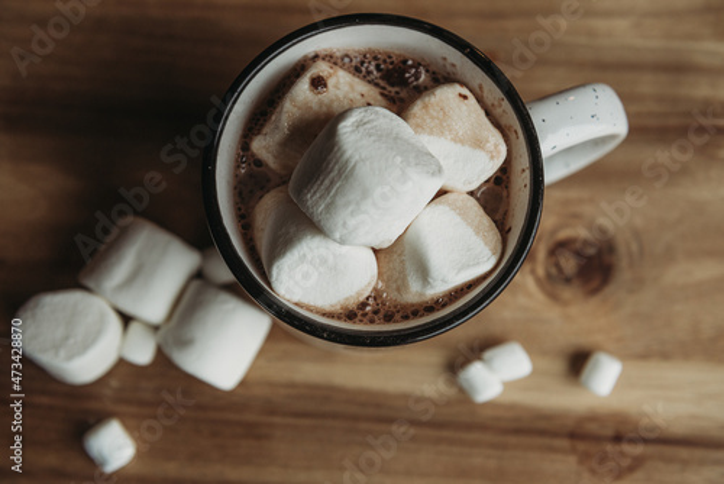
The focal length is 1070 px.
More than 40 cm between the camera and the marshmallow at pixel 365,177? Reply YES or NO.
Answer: NO
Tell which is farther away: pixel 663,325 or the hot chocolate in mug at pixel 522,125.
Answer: pixel 663,325
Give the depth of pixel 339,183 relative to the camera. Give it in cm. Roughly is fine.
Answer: 27
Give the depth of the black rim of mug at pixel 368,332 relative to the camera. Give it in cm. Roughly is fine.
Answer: 28
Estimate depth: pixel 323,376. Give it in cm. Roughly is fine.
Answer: 35
